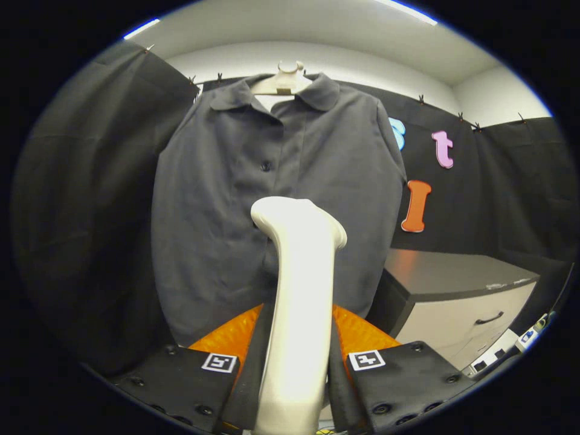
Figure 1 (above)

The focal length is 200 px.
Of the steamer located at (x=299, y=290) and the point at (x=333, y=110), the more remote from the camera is the point at (x=333, y=110).
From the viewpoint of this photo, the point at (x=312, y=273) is 113 millimetres away.
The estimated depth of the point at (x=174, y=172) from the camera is 303 millimetres.
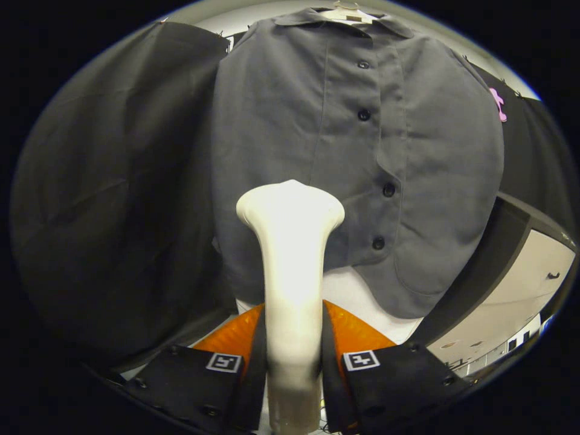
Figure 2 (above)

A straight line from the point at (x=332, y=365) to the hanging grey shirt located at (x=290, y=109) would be 276 millimetres long.
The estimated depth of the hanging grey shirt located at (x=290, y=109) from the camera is 212 millimetres.
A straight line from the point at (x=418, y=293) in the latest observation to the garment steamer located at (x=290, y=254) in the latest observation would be 219 millimetres long.
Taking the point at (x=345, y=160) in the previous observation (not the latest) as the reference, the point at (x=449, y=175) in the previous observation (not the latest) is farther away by 585 millimetres.
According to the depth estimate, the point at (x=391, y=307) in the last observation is 225 millimetres from the camera.
